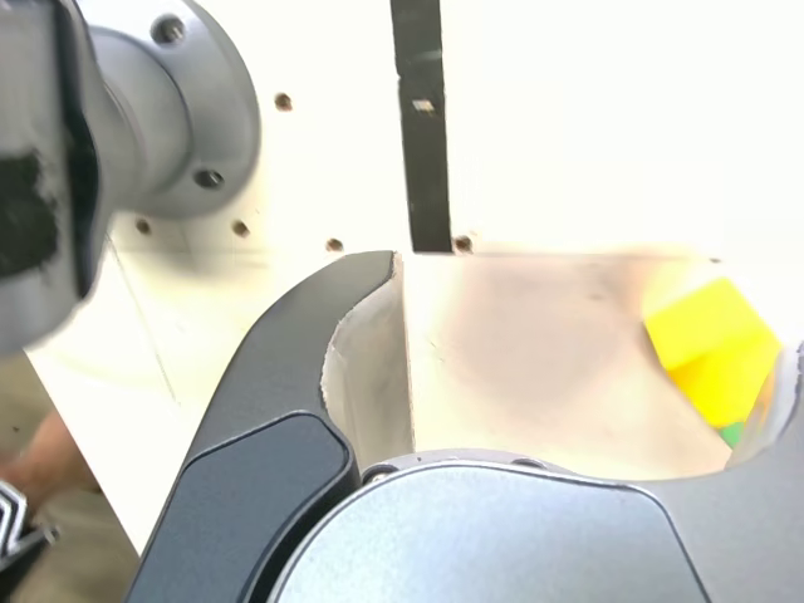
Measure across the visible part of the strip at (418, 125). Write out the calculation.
True size ≈ 1.8 cm
Edges: (402, 127), (445, 124)
Size in the image = √((445 - 402)² + (127 - 124)²) = 43 px
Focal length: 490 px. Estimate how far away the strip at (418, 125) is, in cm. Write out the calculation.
Distance from the camera = focal length × true size / size in the image = 490 × 1.8 / 43 = 20.5 cm
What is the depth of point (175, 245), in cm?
27.0
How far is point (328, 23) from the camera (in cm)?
19.8
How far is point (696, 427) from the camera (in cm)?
26.2
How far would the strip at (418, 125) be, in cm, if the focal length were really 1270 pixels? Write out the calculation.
Distance from the camera = focal length × true size / size in the image = 1270 × 1.8 / 43 = 53.2 cm
